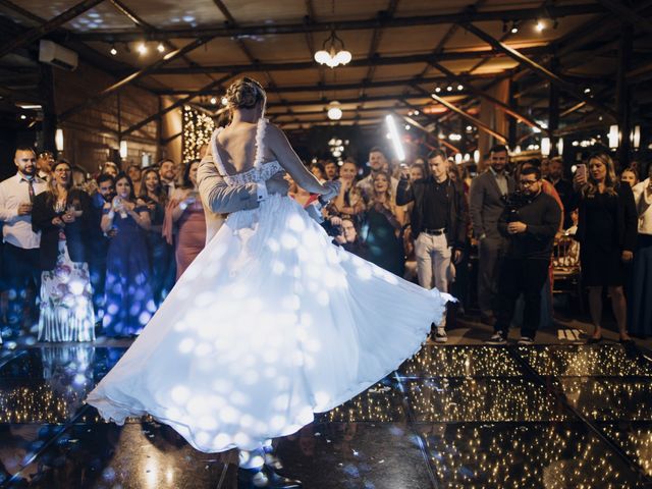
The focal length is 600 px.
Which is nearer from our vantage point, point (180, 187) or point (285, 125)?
point (180, 187)

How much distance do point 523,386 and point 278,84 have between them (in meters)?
13.1

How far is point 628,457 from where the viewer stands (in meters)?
3.33

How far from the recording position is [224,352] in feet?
8.79

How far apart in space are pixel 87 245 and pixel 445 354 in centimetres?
371

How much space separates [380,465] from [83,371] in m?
2.93

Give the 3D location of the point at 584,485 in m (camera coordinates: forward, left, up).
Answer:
(3.03, -1.30, -1.21)

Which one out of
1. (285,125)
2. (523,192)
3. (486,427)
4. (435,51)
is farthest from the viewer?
(285,125)

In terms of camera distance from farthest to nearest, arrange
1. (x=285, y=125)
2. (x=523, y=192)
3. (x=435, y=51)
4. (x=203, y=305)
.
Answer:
(x=285, y=125) → (x=435, y=51) → (x=523, y=192) → (x=203, y=305)

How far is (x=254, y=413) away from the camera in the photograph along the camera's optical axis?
8.54 feet

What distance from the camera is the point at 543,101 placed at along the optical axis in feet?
59.5

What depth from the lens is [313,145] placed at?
28812 millimetres

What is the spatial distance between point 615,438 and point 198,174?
2.87 metres

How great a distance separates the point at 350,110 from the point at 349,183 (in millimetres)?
17959

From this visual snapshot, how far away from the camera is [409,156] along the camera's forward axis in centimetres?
2397

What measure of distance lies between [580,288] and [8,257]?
6445 mm

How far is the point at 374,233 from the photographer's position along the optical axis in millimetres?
5996

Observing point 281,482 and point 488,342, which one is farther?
point 488,342

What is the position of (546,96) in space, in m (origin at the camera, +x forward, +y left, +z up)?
(17.19, -6.28, 4.22)

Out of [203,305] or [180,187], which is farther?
[180,187]

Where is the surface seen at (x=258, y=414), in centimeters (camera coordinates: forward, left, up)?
(261, 29, -73)

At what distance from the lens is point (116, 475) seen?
124 inches

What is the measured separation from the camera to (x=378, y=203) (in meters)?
6.04
